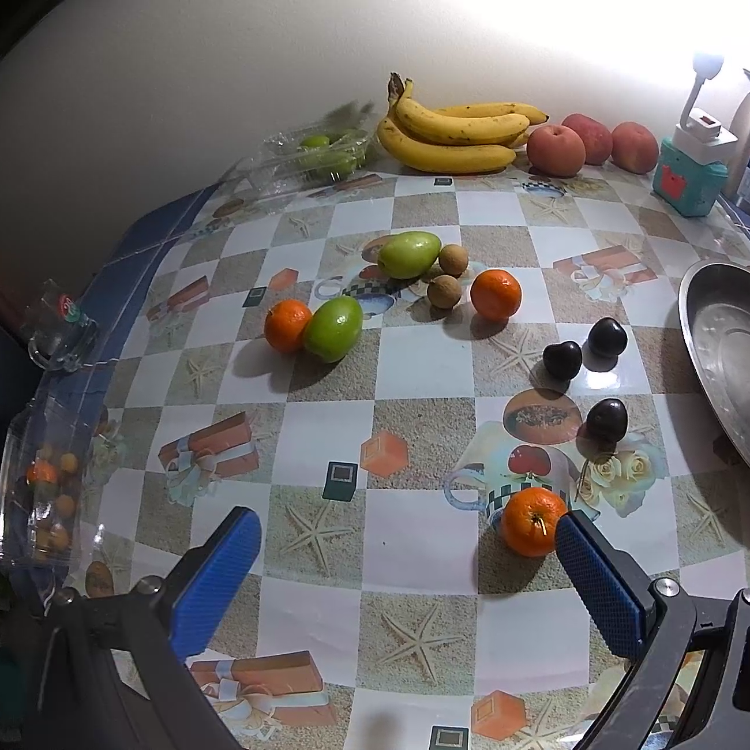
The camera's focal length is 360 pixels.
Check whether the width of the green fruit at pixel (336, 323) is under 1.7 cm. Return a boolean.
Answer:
false
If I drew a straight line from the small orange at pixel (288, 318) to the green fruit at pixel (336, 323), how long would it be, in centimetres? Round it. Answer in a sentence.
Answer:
The direct distance between the small orange at pixel (288, 318) and the green fruit at pixel (336, 323) works out to 4 cm.
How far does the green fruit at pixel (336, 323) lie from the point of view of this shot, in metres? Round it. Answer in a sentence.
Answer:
The distance between the lens and the green fruit at pixel (336, 323) is 0.24 m.
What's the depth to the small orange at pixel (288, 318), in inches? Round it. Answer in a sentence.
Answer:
The distance from the camera to the small orange at pixel (288, 318) is 10 in.
